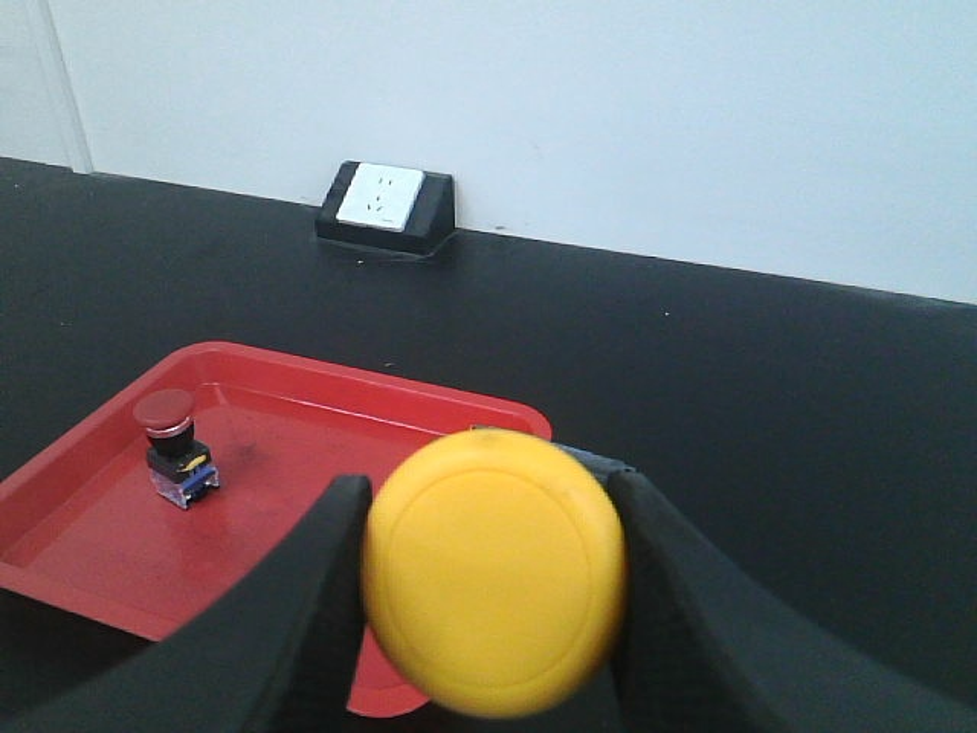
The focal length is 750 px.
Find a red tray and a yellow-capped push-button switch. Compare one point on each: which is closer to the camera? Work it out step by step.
Red tray: pixel (99, 548), depth ≈ 49.1 cm
Yellow-capped push-button switch: pixel (493, 545), depth ≈ 10.0 cm
Comparison: 10.0 < 49.1
Answer: yellow-capped push-button switch
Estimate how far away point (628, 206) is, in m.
0.851
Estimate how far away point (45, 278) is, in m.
0.821
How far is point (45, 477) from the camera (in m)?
0.514
